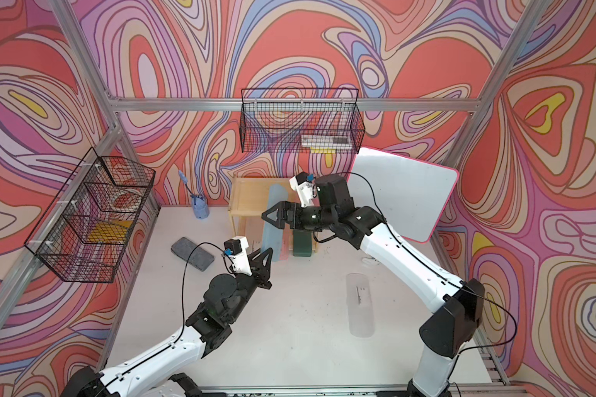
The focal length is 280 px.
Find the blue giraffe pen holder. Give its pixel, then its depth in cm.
(201, 209), 114.7 cm
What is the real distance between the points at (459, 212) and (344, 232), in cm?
72.1
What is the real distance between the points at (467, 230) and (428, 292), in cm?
67.2
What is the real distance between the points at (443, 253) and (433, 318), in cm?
76.7
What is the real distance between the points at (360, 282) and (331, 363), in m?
0.30
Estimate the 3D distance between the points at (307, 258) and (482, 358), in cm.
60.3
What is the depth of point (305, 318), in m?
0.91
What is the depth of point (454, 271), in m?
1.08
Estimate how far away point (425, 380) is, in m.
0.62
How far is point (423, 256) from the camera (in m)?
0.52
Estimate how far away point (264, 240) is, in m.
0.74
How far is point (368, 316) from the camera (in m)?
0.92
